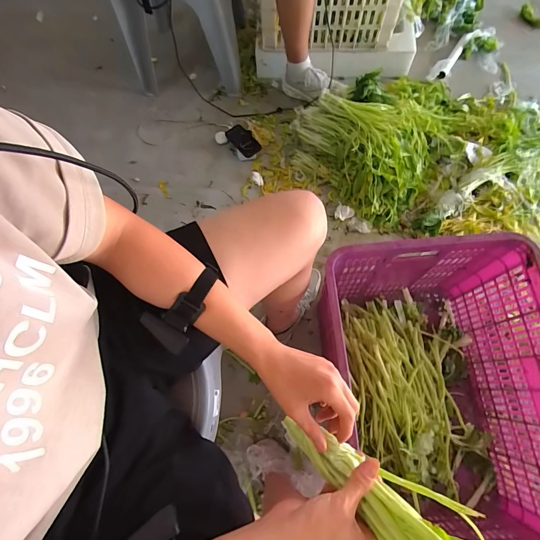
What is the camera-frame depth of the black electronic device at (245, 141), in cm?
119.3
